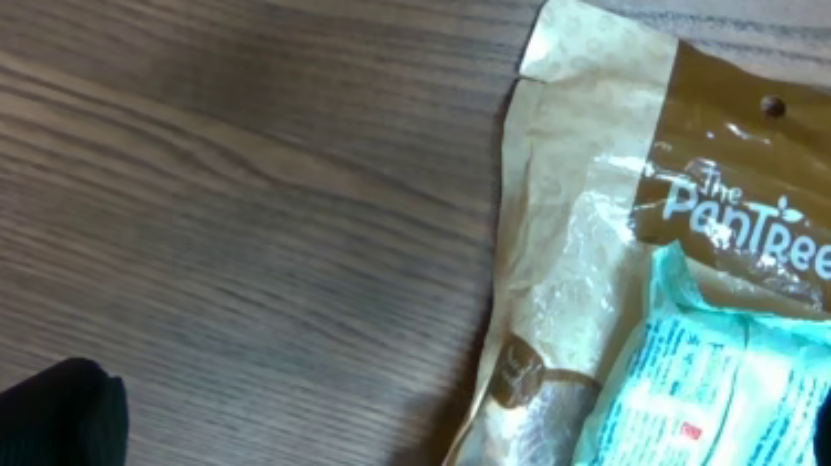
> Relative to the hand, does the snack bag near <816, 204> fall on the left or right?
right
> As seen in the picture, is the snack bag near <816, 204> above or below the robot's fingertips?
above
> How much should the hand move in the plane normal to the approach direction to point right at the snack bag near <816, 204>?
4.1 inches right, 1.3 inches down
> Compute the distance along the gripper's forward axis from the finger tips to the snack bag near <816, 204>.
4.3 inches
